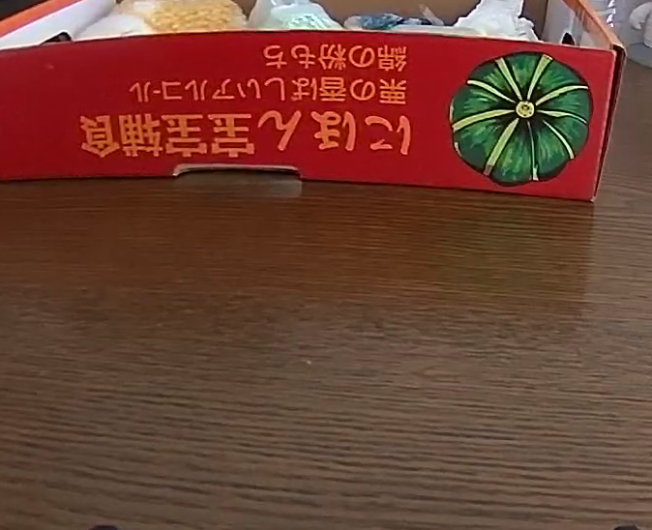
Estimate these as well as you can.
| pixel column 181, row 433 camera range | 18.7 centimetres |
| measured distance pixel column 376, row 204 to pixel column 181, row 433 | 14.4 centimetres |
| lens-to-pixel column 476, row 64 distance | 27.5 centimetres |
| closer one (pixel column 190, row 271, pixel column 376, row 204) | pixel column 190, row 271 |
